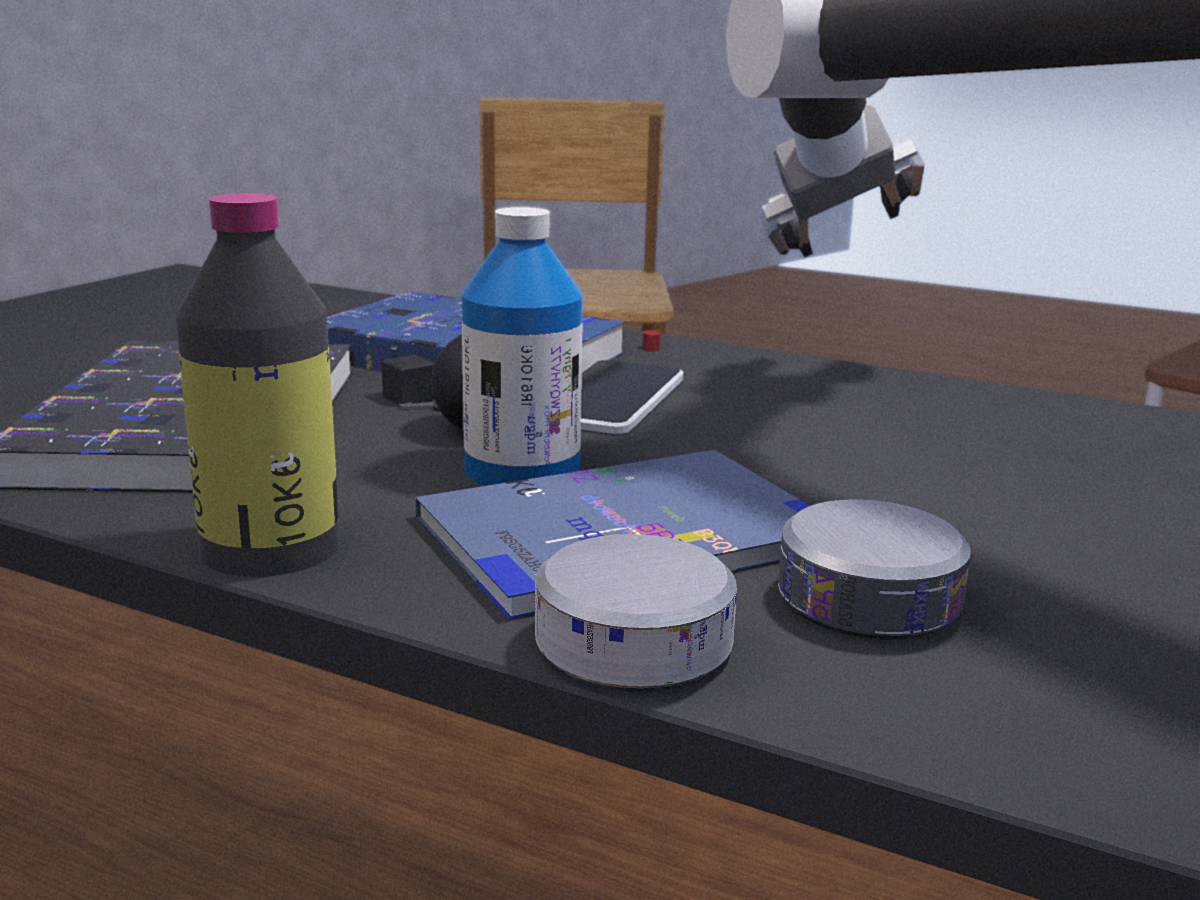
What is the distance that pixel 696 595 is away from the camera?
1.585 ft

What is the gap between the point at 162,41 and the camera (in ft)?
10.267

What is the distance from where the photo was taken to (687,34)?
456.7cm

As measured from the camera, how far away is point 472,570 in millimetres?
575

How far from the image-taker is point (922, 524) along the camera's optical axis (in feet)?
1.829

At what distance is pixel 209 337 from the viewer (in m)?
0.531

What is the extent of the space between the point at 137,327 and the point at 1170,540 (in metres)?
0.804

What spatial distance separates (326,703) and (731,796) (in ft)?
4.999

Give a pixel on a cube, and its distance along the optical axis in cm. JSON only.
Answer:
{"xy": [407, 379], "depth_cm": 81.5}

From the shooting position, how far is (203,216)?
3335 millimetres

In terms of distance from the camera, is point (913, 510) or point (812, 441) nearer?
point (913, 510)

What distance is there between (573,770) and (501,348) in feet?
3.914

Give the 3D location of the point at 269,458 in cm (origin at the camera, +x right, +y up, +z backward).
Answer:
(-15.3, -0.4, -55.1)

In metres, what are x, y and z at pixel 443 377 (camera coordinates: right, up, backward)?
(-0.097, 0.045, -0.740)

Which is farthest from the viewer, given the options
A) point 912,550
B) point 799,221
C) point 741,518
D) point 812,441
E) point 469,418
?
point 799,221

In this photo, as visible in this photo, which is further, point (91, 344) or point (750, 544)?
point (91, 344)

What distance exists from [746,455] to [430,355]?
0.865ft

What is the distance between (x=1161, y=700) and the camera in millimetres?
482
